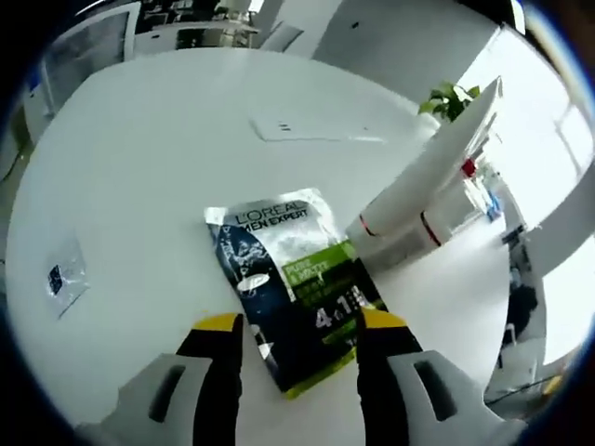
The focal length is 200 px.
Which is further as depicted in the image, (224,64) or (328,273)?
(224,64)

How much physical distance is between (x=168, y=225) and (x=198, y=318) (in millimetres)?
72

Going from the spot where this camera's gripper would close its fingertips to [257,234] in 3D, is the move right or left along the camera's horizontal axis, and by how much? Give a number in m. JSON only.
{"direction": "left", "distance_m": 0.030}

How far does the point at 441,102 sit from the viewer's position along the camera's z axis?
0.602 meters

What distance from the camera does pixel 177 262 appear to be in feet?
0.381

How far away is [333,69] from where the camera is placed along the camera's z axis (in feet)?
2.108

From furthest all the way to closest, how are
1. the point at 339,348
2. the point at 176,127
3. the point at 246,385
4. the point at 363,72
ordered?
the point at 363,72 → the point at 176,127 → the point at 339,348 → the point at 246,385

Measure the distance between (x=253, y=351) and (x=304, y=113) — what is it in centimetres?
31.6

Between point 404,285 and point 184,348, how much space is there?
0.196 meters

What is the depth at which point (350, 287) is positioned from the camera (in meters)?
0.153

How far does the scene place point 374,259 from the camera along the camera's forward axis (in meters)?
0.159

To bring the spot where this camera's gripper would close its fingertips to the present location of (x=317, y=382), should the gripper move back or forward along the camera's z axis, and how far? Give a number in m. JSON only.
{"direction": "back", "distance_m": 0.019}

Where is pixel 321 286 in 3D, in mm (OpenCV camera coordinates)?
(15, 49, 145)

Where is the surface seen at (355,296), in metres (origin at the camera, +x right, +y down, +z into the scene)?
(0.045, 0.061, 0.151)

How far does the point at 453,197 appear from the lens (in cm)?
9.2

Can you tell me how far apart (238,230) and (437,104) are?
994 mm

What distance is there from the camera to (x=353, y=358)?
122mm

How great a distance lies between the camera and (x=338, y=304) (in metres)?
0.142

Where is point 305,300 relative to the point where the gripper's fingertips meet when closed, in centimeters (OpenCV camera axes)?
(0.6, 0.6, 1.1)

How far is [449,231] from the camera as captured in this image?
0.331ft

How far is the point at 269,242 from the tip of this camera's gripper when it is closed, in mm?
49

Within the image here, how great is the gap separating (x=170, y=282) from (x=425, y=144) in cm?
70.3

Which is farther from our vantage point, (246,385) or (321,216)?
(321,216)

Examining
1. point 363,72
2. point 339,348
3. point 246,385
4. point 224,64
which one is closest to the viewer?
point 246,385

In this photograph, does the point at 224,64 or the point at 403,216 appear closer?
the point at 403,216

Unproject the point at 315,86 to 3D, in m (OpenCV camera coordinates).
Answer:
(0.035, -0.325, 0.390)

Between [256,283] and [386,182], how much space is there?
0.742 ft
